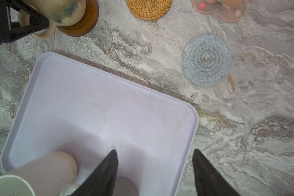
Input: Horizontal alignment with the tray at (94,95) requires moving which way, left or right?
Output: left
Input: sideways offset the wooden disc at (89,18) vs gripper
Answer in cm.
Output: I'd say 14.9 centimeters to the left.
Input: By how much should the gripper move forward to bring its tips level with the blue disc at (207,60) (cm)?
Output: Roughly 19.1 centimeters.
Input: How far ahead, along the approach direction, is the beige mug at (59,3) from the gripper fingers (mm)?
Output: 174 millimeters or so.
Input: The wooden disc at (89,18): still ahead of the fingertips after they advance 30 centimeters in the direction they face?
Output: no
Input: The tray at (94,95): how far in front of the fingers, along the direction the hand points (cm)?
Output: Roughly 16.8 centimeters.
